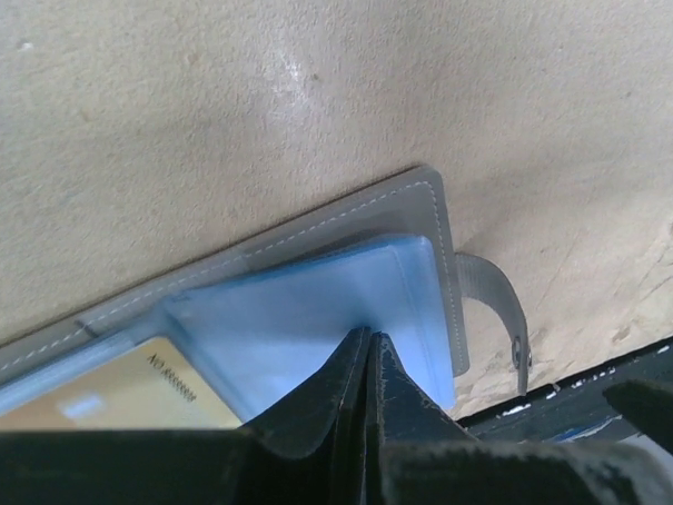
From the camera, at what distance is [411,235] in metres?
0.144

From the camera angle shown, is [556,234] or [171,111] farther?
[556,234]

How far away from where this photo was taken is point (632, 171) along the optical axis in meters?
0.168

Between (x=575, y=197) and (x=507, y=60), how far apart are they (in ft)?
0.222

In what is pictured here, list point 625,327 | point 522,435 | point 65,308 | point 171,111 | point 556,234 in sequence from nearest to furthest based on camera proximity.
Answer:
point 171,111 → point 65,308 → point 556,234 → point 625,327 → point 522,435

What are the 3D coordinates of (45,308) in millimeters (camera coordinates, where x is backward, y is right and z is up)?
(-126, -71, -14)

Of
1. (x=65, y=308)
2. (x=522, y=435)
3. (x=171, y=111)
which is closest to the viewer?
(x=171, y=111)

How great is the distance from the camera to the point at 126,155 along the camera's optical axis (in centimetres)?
10.9

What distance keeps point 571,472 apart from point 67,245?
0.388ft

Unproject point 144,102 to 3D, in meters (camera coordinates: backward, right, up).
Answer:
(-0.104, -0.039, 0.031)

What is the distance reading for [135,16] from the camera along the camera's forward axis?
0.309 ft

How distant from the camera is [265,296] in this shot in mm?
136

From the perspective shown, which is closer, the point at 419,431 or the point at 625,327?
the point at 419,431

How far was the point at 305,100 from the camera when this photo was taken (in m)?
0.114

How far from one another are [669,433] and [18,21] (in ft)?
0.565

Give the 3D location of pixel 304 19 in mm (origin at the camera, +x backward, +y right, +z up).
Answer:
(-103, -7, 49)

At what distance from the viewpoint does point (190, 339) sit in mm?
140

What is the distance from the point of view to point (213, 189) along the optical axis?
0.395ft

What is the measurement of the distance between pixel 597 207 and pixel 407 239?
0.089 metres

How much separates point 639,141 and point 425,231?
0.286 feet

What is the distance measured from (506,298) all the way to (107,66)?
15.2 cm

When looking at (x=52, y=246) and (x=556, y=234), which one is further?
(x=556, y=234)

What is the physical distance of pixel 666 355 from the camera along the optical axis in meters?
0.287
